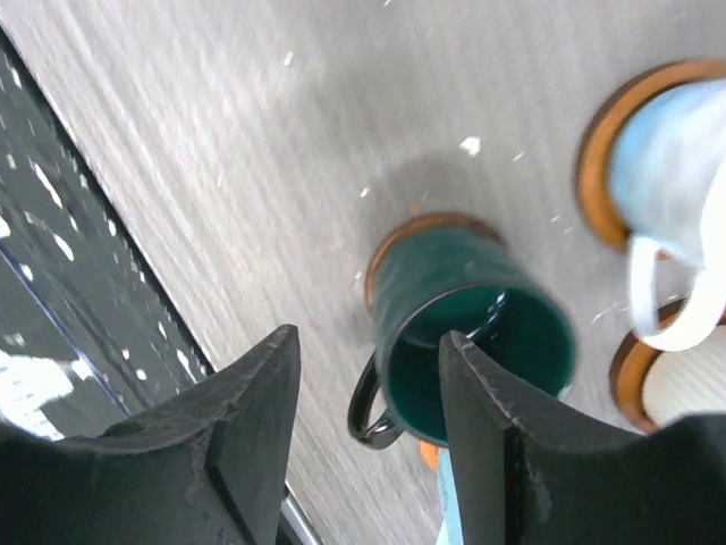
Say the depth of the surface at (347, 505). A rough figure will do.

37 cm.

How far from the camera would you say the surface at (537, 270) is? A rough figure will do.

30 cm.

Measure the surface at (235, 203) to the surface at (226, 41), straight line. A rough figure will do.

8 cm.

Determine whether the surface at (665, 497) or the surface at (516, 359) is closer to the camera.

The surface at (665, 497).

